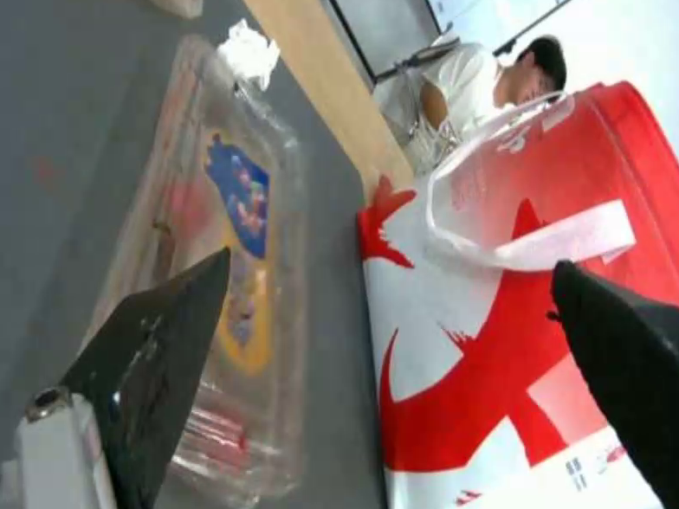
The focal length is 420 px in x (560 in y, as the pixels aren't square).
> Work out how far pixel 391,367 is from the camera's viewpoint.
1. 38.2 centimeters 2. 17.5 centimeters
1
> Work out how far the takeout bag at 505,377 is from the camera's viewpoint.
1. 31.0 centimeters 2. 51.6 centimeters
1
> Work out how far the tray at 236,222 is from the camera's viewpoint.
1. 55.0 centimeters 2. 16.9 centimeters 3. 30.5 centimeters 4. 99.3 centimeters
3
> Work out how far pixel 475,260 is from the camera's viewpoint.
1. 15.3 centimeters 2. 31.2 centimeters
2
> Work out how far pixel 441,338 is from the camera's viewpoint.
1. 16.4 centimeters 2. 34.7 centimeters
2
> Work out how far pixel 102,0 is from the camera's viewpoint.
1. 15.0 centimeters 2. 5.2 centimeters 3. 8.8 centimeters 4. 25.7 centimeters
4
